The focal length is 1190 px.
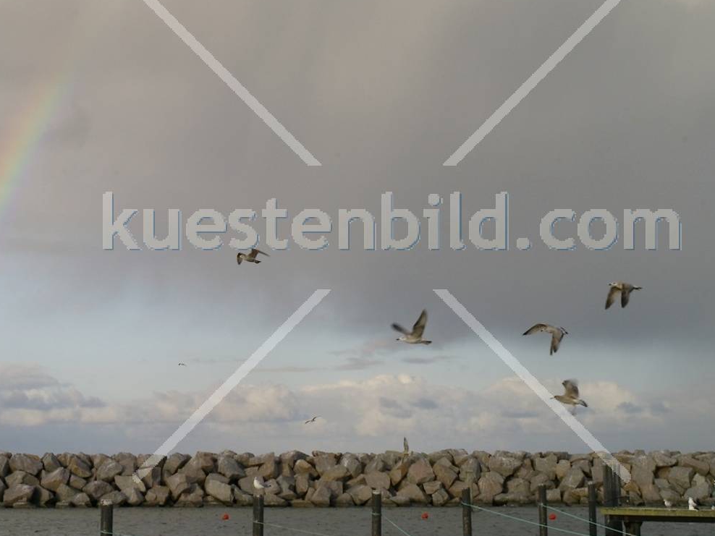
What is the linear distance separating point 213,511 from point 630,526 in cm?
3659

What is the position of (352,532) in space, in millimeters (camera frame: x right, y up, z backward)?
(-238, -12538, -57114)

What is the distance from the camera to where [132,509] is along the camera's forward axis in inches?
2999

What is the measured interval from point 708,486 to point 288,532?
24.0 metres

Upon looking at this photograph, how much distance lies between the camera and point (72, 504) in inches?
2816

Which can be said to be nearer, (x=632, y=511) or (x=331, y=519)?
(x=632, y=511)

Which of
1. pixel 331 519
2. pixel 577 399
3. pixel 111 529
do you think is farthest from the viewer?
pixel 331 519

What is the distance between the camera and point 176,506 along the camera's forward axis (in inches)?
2856

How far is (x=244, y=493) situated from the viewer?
7165cm

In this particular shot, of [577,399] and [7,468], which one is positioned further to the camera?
[7,468]

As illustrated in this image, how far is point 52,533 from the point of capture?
57.0 meters

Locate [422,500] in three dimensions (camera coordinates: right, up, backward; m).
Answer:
(3.78, -13.49, -69.66)

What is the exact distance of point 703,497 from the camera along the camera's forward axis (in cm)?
6444

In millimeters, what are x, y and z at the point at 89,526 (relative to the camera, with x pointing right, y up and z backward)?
(-13665, -13228, -61844)

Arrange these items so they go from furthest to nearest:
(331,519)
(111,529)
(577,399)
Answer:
(331,519)
(577,399)
(111,529)

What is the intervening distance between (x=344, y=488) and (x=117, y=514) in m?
14.0

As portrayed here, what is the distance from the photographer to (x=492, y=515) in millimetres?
68312

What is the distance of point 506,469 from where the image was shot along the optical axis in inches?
2742

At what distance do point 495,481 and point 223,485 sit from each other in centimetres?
1601

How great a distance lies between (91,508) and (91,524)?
27.5ft

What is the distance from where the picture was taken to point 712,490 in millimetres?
64161

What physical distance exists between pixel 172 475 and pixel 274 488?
618 cm
